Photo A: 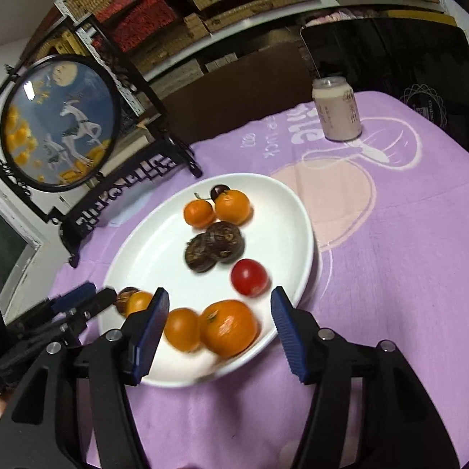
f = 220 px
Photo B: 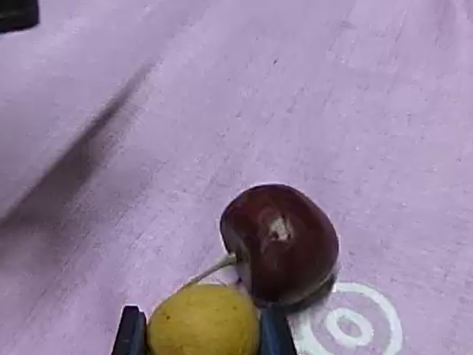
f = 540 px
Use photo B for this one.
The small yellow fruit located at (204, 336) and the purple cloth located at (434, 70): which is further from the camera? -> The purple cloth is the more distant one.
